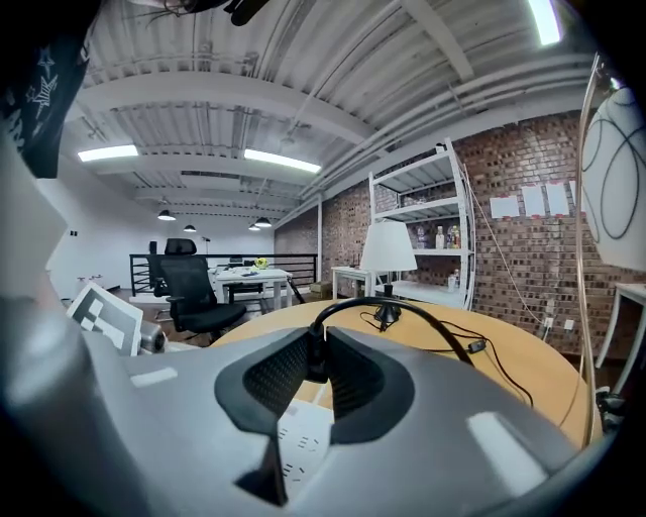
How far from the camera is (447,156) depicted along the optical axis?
0.862 metres

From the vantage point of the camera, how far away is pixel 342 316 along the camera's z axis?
1.832 ft

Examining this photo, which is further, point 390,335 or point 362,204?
point 362,204

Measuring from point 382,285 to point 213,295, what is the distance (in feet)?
5.649

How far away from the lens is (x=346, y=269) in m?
2.119

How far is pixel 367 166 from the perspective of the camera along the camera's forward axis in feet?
7.219

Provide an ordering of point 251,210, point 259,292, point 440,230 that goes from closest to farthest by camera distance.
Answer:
point 440,230 → point 259,292 → point 251,210

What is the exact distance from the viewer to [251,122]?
1.502 metres

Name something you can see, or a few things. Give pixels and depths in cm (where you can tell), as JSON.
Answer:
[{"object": "black plug", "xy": [311, 354], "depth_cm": 9.6}, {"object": "strip", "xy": [301, 437]}]

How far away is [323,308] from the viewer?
64.2 centimetres

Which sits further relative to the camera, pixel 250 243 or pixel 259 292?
pixel 250 243

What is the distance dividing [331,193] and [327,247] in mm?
1166

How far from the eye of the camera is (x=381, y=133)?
1.433m

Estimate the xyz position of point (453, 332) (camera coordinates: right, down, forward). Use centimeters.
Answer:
(39.9, 24.3, 35.1)

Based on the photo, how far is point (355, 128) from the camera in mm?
1509

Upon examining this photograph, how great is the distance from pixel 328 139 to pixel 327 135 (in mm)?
94

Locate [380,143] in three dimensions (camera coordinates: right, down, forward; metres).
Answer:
(0.709, -1.409, 1.616)

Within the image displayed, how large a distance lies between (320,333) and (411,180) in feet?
5.878
